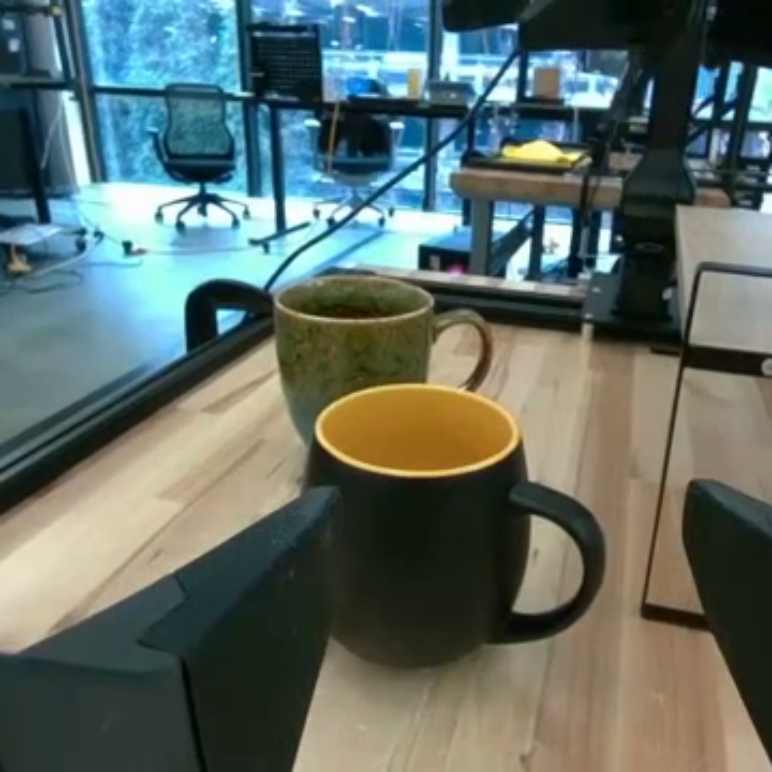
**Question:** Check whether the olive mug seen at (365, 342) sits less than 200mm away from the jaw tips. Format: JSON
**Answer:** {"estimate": false}

